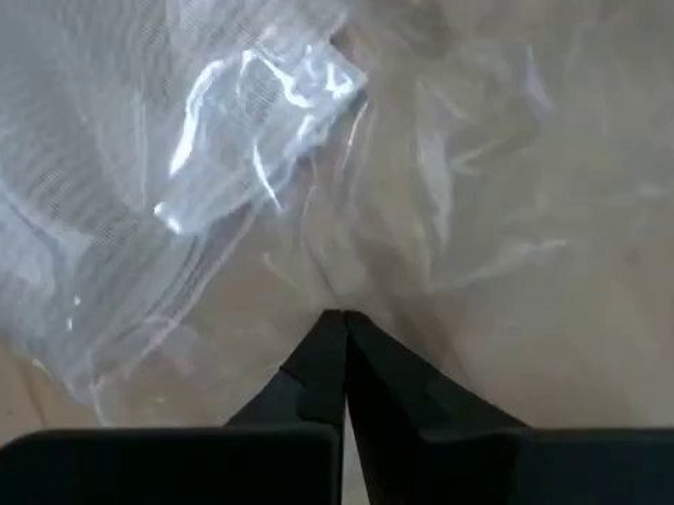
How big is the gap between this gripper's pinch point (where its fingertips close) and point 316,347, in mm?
26

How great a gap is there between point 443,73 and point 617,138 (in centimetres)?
3.3

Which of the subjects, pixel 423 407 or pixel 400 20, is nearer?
pixel 423 407

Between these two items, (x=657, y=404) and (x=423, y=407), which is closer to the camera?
(x=423, y=407)

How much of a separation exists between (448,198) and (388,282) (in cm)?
2.1

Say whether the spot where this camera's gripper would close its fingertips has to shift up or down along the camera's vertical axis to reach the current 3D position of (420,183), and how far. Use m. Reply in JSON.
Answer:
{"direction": "up", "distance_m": 0.033}

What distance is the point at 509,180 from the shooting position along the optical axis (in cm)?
8.8

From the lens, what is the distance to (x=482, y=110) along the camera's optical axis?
0.09 m

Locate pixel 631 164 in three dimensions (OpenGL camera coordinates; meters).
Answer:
(0.051, 0.015, -0.082)

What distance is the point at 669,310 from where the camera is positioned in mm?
83

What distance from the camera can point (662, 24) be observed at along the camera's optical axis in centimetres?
7.9

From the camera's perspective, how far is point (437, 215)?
91 mm

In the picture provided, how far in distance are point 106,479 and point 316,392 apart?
3.6cm

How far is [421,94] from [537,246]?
3.7 centimetres

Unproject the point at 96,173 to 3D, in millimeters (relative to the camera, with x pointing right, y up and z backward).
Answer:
(-68, 22, -123)

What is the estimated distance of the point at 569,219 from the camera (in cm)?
8.6

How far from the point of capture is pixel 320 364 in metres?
0.08

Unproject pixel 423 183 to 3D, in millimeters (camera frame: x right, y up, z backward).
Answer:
(17, 14, -92)

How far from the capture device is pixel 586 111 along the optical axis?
0.08m

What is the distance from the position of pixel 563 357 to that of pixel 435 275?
2.8 centimetres

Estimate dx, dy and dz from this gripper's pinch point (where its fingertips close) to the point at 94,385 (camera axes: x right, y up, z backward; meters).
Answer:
(-0.074, -0.020, -0.018)

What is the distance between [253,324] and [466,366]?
0.167 feet

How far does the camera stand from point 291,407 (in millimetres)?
62

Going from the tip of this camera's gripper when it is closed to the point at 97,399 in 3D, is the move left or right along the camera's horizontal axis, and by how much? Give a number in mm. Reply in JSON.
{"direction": "left", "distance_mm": 73}
